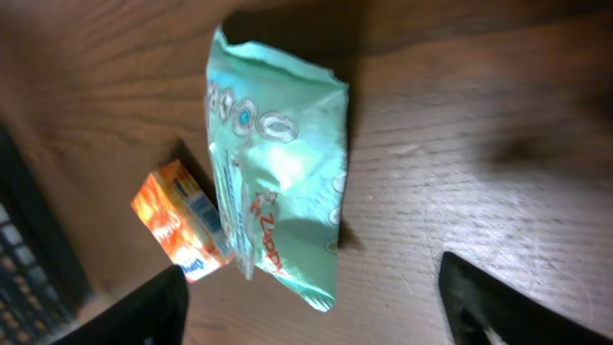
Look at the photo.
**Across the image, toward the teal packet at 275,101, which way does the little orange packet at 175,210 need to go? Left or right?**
right

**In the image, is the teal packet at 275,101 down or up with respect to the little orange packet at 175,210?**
up

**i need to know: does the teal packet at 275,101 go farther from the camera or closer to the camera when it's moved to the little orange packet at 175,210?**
farther

